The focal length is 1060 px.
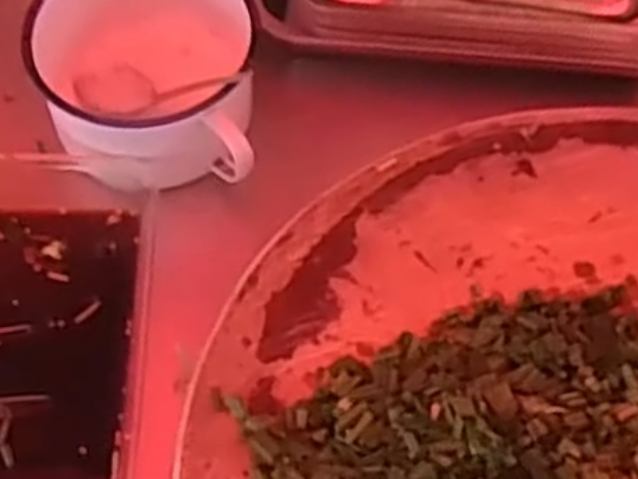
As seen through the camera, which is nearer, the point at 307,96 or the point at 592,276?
the point at 592,276

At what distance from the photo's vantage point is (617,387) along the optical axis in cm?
51.5

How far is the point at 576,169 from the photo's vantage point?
25.01 inches

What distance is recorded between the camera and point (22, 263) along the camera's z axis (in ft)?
2.191

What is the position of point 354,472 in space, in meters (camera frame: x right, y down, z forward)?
(0.018, 0.116, 0.525)

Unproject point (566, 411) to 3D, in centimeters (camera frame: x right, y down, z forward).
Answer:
(11.8, 8.2, 51.0)

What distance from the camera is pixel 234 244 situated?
0.721 m

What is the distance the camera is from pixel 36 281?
0.661m

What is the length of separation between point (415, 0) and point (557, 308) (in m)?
0.262

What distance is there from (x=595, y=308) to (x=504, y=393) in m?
0.090

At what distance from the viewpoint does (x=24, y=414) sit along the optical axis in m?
0.615

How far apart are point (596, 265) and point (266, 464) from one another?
0.720 ft

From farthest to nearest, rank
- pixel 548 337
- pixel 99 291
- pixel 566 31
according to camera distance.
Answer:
pixel 566 31 → pixel 99 291 → pixel 548 337

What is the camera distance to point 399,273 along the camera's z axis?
1.952 ft

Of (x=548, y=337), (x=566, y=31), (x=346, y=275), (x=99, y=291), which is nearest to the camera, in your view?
(x=548, y=337)

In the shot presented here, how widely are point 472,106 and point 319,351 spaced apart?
11.91 inches

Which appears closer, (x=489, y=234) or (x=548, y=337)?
(x=548, y=337)

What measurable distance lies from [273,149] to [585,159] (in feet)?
0.772

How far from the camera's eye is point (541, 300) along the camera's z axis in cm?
58.1

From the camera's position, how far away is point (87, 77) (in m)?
0.744

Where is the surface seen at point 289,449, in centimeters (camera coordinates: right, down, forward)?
(-1.5, 10.6, 53.2)

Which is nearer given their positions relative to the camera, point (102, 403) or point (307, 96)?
point (102, 403)

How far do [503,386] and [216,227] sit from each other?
260 millimetres
